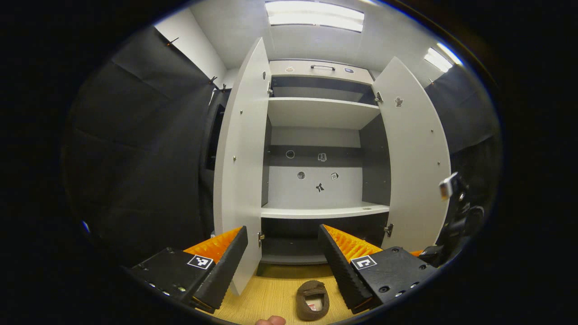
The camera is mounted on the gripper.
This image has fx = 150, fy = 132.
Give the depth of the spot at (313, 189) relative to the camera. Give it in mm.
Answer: ~697 mm.
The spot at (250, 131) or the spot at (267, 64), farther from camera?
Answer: The spot at (267, 64).
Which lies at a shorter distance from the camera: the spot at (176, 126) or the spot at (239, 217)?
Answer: The spot at (239, 217).
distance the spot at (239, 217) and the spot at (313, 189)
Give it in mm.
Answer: ~507 mm.
